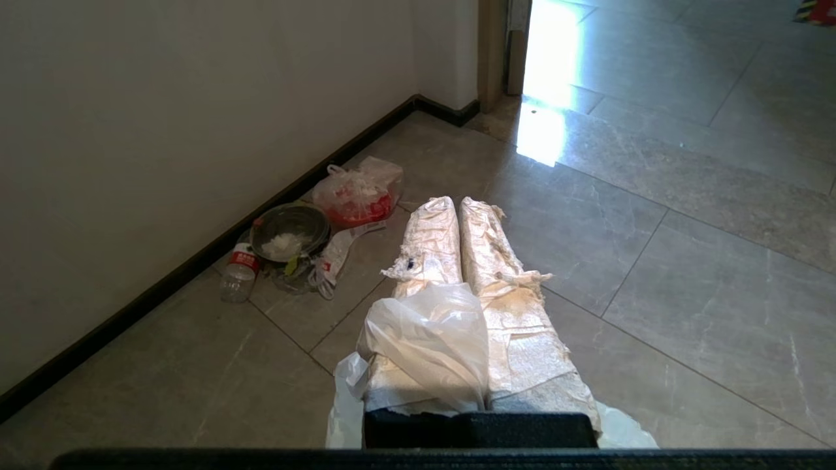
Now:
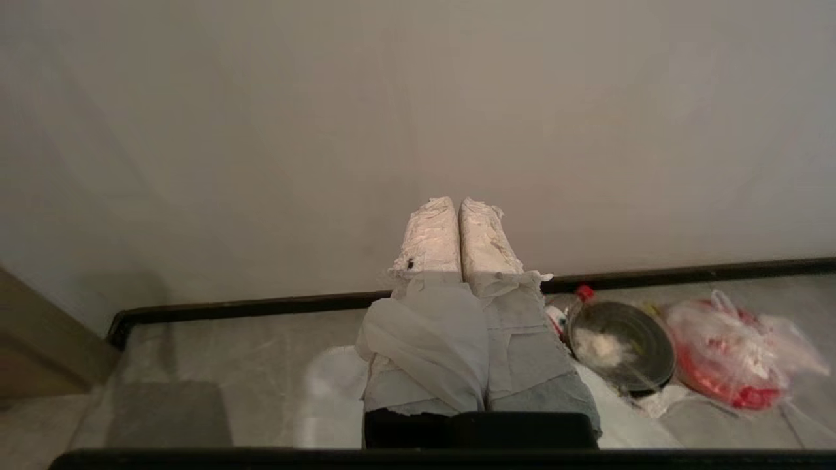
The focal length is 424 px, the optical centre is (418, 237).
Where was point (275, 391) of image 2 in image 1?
[181, 408]
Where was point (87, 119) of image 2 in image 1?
out of view
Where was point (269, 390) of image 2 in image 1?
[174, 409]
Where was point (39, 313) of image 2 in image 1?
out of view
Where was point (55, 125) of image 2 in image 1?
out of view
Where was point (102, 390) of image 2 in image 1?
out of view
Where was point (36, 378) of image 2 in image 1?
out of view
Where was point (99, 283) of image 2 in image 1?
out of view
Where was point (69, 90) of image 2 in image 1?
out of view
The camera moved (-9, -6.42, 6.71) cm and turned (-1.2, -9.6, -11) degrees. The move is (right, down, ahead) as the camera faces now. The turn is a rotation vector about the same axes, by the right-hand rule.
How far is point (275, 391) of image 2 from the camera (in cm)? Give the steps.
In image 1: (181, 408)
Lens distortion: small
Without the rotation = (181, 408) rotated by (1.2, 9.6, 11) degrees = (244, 347)
Parallax in y = 347 - 391 = -44 px
Pixels from centre = 347 - 237 = 110 px
Depth = (focal length * move down - pixels from centre * move ahead) / parallax = (424 * (-6.42) - 110 * 6.71) / (-44) = (-2722.08 - 738.1) / (-44) = -3460.18 / (-44) = 78.6 cm
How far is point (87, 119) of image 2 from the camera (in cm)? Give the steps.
In image 1: out of view, so can't triangulate
Estimated depth: about 53.5 cm
